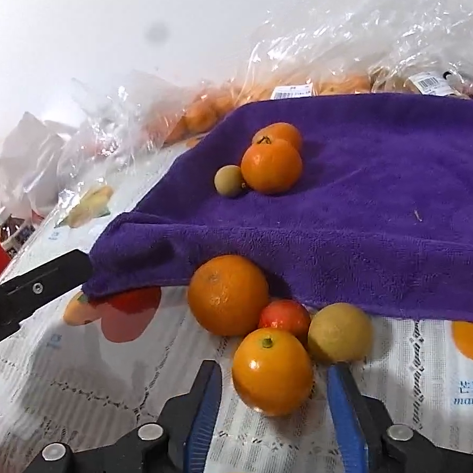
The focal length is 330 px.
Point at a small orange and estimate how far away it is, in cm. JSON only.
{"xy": [272, 370], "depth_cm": 11.1}
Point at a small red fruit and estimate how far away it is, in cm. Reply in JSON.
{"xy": [285, 315], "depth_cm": 14.0}
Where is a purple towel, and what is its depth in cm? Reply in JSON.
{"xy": [400, 211], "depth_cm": 18.7}
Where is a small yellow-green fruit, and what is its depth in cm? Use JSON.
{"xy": [229, 181], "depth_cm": 23.1}
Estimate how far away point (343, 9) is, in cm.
28.5
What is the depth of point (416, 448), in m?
0.067
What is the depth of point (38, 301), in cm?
12.7
